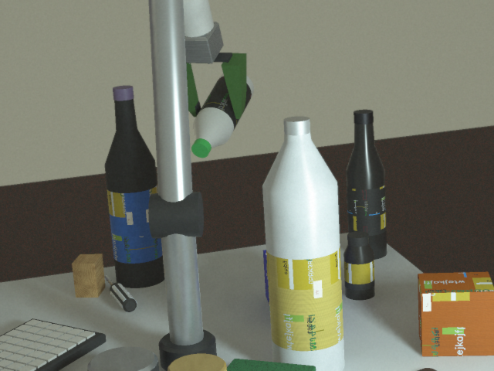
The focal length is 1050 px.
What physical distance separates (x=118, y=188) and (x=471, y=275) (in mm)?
535

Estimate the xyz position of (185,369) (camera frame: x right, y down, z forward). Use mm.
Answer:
(-63, 189, 1080)

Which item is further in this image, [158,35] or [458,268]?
[458,268]

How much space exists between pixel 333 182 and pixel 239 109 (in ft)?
1.752

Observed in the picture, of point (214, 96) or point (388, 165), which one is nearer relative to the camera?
point (214, 96)

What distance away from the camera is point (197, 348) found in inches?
50.32

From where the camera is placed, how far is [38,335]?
1395mm

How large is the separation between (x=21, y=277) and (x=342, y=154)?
222.8cm

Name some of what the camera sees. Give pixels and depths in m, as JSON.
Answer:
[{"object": "box", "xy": [456, 314], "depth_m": 1.274}, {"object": "bottle", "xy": [359, 267], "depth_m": 1.469}]

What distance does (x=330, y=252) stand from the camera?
1217 millimetres

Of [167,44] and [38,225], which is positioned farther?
[38,225]

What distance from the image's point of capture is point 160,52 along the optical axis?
4.038ft

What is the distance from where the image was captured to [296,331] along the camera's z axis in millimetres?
1233

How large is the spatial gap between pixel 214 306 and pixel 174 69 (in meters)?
0.406

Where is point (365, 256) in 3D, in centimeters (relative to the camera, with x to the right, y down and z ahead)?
(16.6, 9.9, 146.7)

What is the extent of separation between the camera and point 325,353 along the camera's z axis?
1243 millimetres

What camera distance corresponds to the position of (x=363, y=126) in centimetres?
159.6

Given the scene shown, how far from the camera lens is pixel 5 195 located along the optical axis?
5.487m
